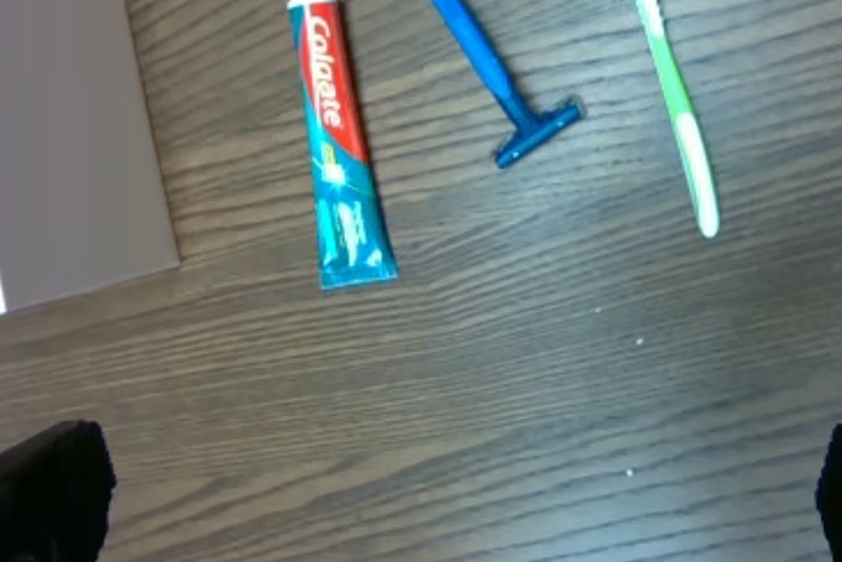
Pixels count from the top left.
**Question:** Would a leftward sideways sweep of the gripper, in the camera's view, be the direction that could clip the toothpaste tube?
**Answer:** Yes

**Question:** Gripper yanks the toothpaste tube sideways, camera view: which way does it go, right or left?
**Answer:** Right

